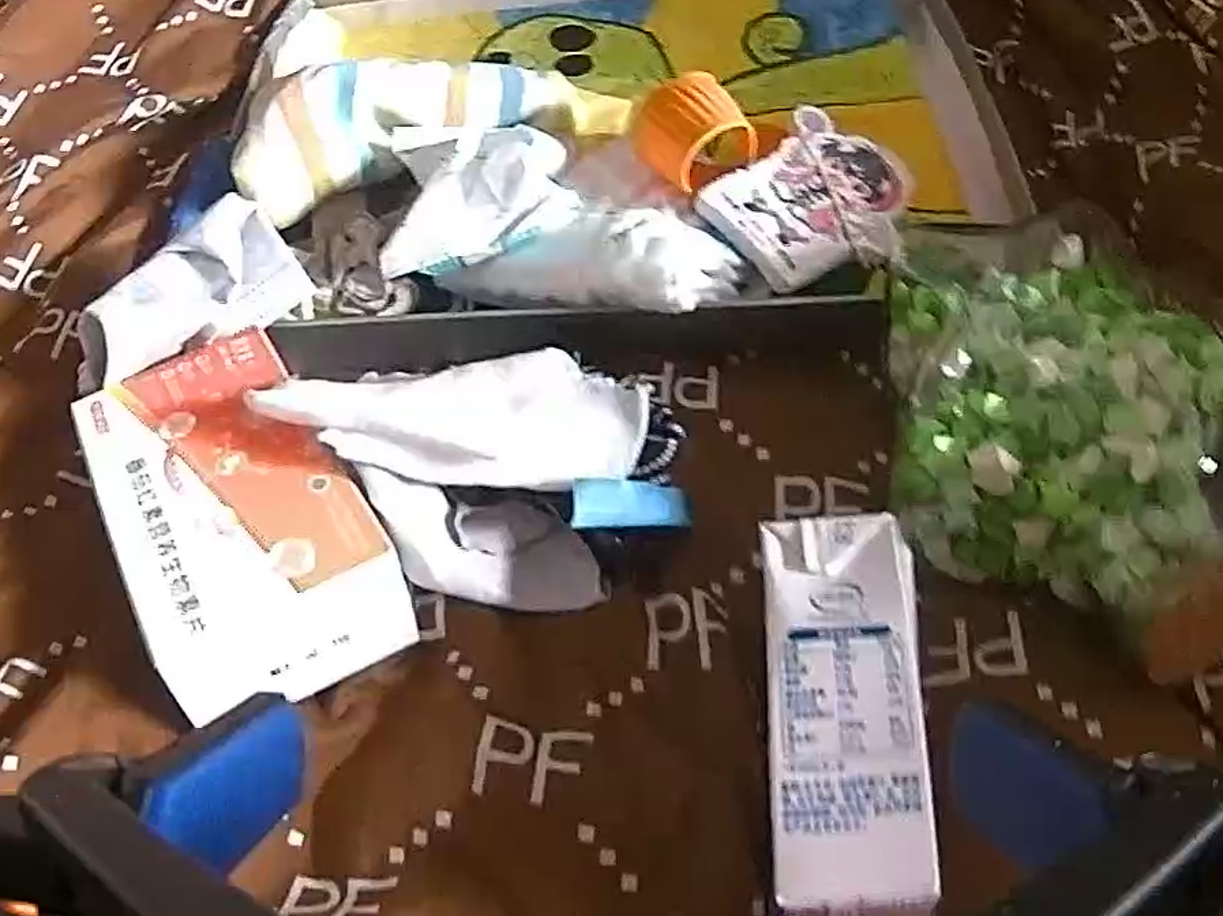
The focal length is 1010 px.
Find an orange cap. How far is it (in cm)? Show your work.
Position in the image: (687, 112)
Edge pixels: (647, 164), (736, 100)
Apparent size = √((736 - 647)² + (164 - 100)²) = 110 px
Physical size ≈ 4.4 cm
Distance from the camera = focal length · physical size / apparent size = 1010 · 4.4 / 110 = 40.4 cm
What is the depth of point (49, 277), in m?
0.42
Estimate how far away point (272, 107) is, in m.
0.39
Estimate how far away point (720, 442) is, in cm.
36.3
